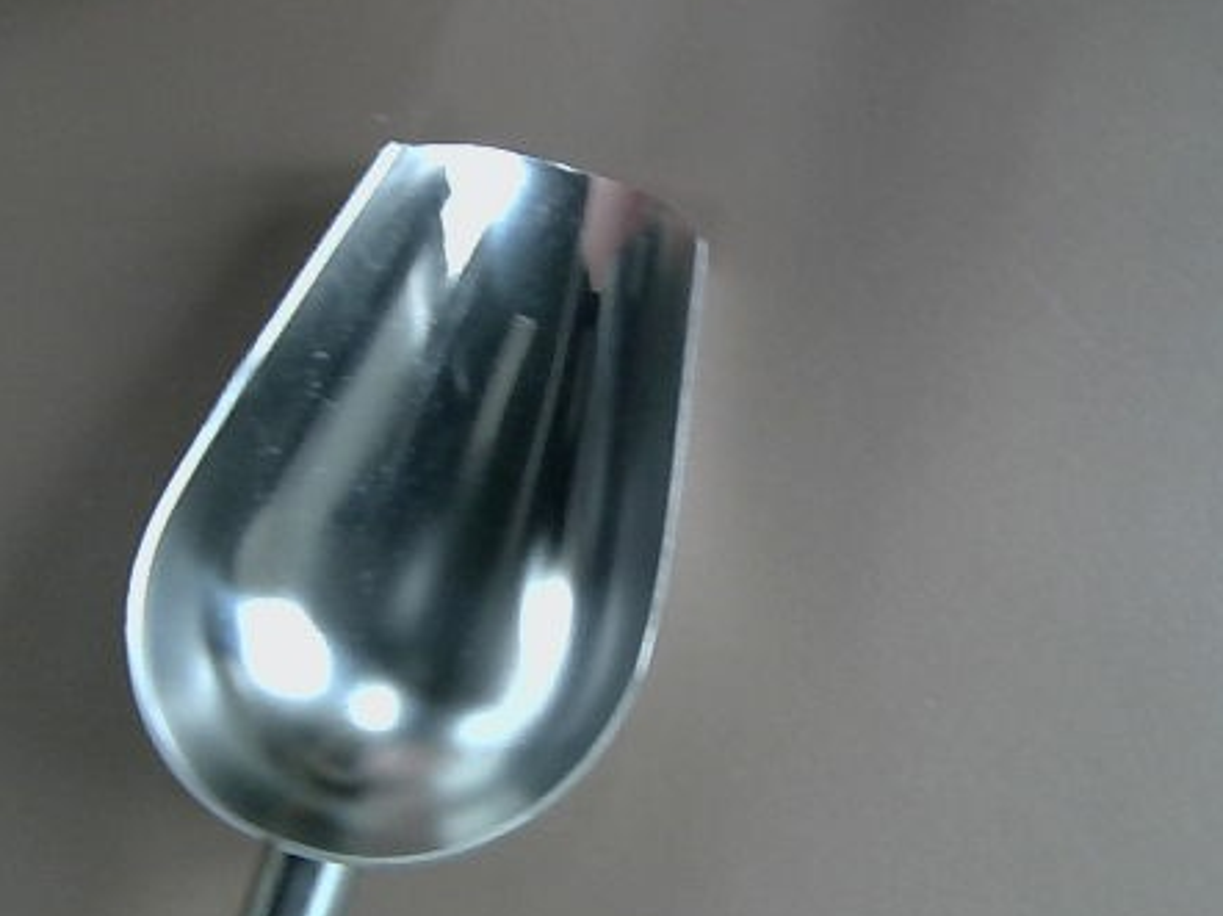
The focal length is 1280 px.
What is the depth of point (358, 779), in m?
0.25
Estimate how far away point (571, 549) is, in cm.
25.6
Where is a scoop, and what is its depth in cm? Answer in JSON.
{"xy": [397, 582], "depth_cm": 25.0}
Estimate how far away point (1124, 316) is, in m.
0.27
